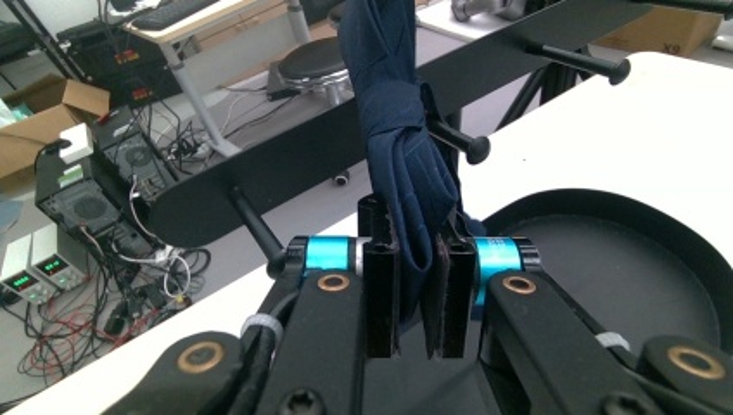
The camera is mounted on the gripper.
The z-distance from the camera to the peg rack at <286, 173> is 4.9 inches.
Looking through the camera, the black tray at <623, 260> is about 10.7 inches away.
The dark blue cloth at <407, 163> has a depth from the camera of 3.7 inches.
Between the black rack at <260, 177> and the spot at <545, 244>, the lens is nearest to the black rack at <260, 177>.
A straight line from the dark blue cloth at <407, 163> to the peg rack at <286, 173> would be 1.9 inches long.
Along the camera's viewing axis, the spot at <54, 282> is 49.6 inches out.
